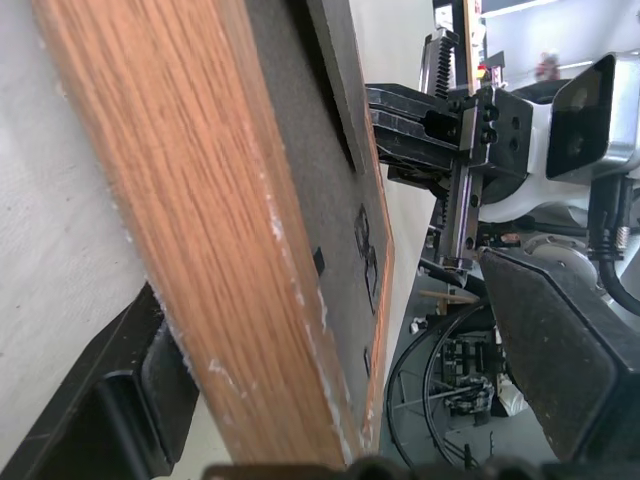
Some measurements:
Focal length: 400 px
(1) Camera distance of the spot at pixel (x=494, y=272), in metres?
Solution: about 0.095 m
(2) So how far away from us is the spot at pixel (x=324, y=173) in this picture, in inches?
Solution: about 3.3 in
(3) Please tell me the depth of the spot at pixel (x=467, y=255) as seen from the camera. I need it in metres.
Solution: about 0.177 m
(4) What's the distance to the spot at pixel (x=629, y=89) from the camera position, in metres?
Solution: about 0.141 m
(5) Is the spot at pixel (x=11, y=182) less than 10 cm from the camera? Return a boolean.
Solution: true
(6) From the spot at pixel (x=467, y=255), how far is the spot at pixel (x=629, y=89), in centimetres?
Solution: about 8.5 cm
